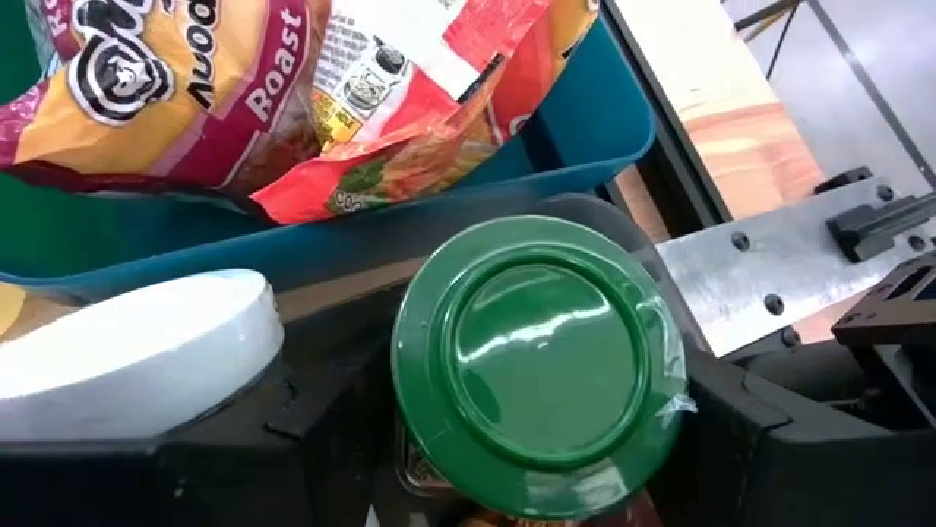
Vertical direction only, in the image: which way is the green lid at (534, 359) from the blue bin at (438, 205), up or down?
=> Down
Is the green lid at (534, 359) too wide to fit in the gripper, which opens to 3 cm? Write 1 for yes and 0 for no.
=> 1
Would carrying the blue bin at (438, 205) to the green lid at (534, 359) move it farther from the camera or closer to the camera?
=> Closer
